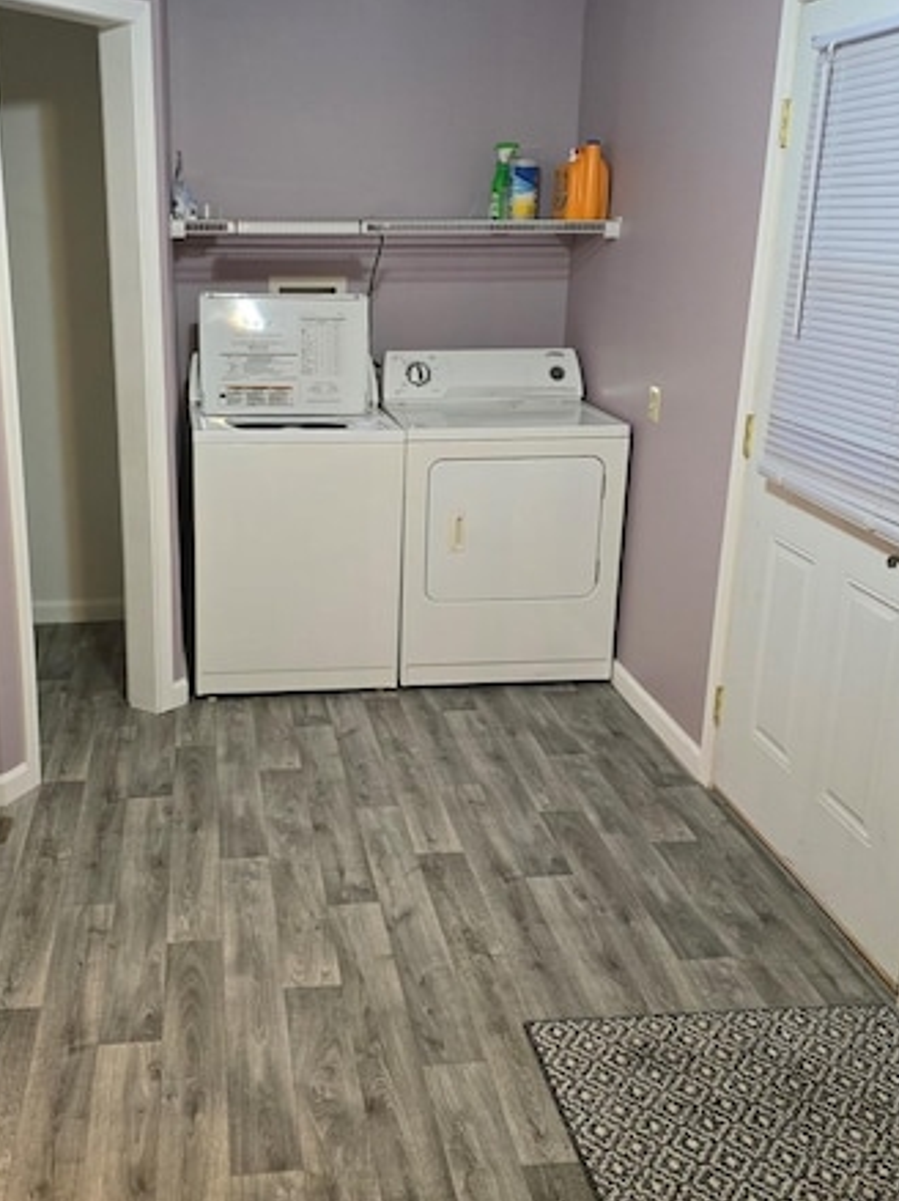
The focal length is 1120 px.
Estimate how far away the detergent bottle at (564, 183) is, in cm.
399.8
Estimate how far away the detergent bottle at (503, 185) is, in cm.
403.1
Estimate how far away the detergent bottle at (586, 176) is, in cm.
383.0
